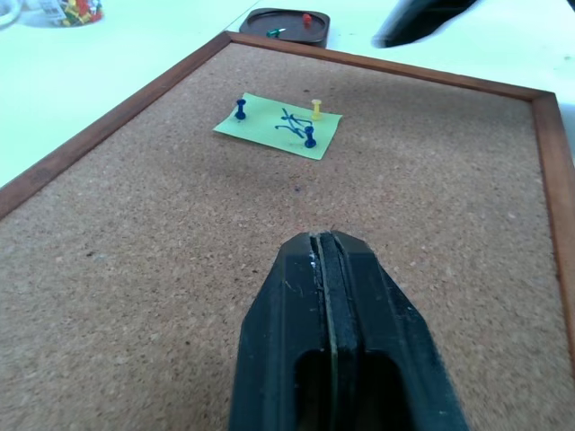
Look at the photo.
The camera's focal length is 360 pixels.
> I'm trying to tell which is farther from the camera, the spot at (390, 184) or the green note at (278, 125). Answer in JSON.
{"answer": "green note at (278, 125)"}
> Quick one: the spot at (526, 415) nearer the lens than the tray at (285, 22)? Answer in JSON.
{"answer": true}
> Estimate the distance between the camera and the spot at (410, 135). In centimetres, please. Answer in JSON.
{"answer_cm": 23.5}
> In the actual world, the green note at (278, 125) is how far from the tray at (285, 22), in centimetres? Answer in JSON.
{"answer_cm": 20.3}
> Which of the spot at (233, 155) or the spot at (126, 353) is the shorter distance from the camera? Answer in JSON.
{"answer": "spot at (126, 353)"}
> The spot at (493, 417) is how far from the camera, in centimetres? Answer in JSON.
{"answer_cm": 12.1}
